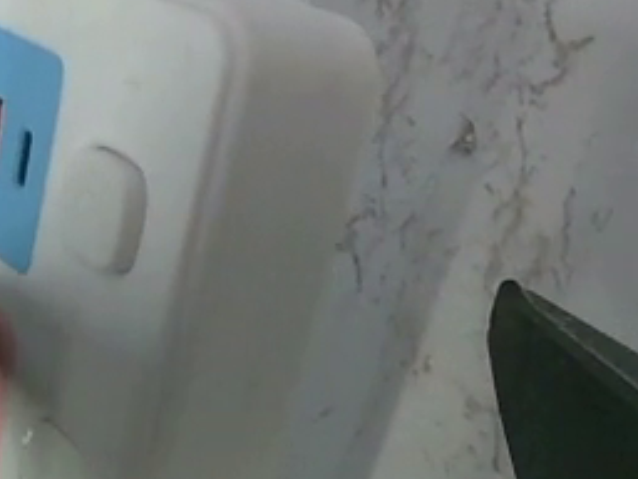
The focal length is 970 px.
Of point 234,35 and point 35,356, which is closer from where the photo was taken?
point 234,35

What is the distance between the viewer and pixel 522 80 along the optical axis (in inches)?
6.85

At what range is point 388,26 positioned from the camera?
0.635ft

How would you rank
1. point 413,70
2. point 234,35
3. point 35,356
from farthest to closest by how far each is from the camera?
point 413,70, point 35,356, point 234,35

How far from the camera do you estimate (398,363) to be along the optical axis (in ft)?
0.607

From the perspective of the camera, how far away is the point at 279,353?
0.426 ft

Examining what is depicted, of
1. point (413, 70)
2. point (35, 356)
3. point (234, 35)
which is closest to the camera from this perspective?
point (234, 35)

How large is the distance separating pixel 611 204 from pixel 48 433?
9.5cm

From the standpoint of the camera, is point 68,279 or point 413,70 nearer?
point 68,279

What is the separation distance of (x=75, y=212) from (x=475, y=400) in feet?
0.267

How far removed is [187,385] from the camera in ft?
0.397

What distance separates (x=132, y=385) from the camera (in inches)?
4.85

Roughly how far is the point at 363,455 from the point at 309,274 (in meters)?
0.071

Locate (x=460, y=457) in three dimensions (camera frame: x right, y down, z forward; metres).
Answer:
(0.024, 0.038, 0.175)

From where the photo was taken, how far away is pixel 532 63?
0.173 m

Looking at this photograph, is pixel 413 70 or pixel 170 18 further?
pixel 413 70

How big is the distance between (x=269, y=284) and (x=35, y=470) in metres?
0.046

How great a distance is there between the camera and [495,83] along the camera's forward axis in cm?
17.7

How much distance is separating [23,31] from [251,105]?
44 millimetres

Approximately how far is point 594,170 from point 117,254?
0.083 metres

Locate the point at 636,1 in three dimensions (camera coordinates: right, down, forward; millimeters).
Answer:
(52, -39, 162)

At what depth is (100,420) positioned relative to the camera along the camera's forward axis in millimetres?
128

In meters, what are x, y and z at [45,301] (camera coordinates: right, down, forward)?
(-0.038, 0.009, 0.134)
